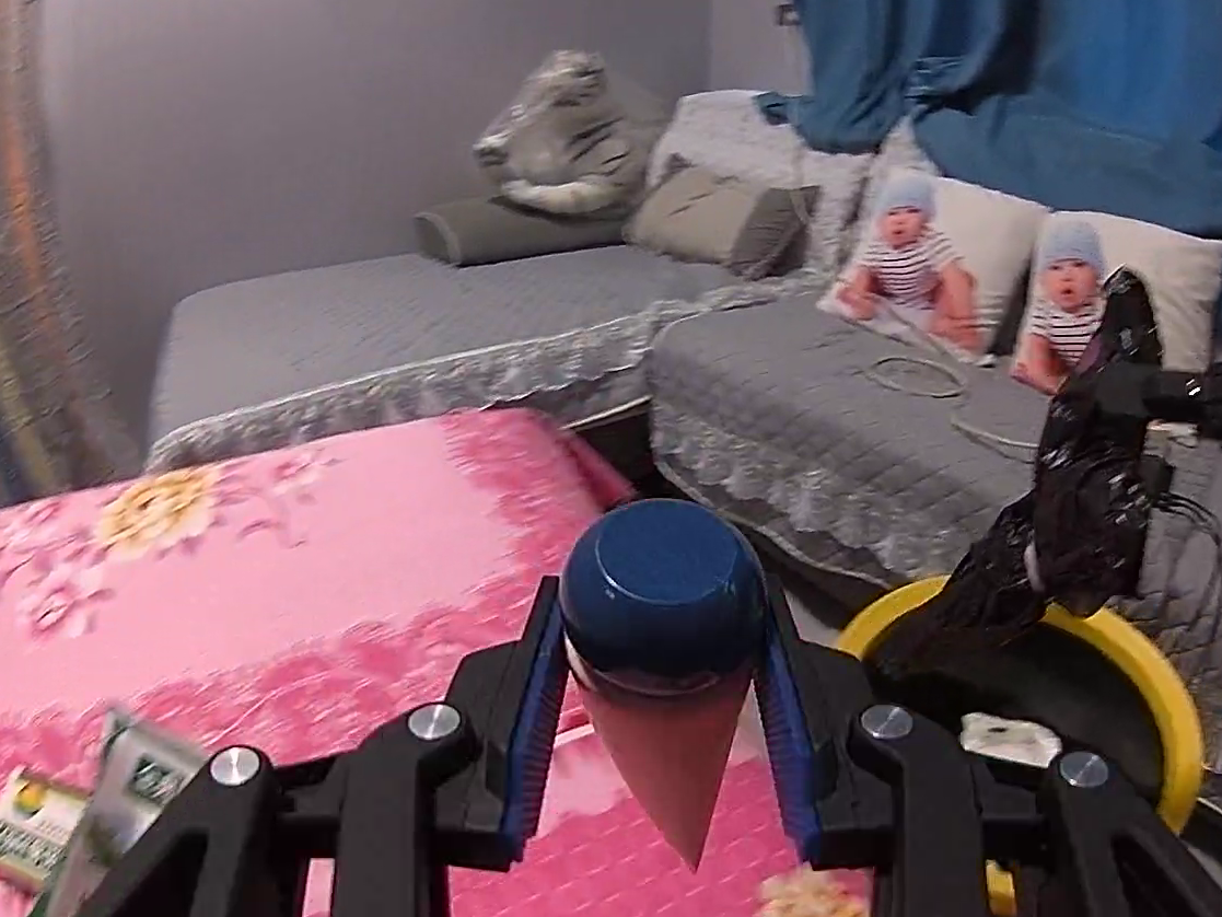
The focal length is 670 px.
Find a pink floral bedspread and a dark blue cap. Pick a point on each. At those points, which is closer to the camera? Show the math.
Pink floral bedspread: at (277, 602), depth ≈ 38.3 cm
Dark blue cap: at (660, 588), depth ≈ 9.8 cm
Compare the depths: 9.8 < 38.3
Answer: dark blue cap
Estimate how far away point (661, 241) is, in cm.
187.9
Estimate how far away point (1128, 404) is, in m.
0.207
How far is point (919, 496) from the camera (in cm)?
89.3
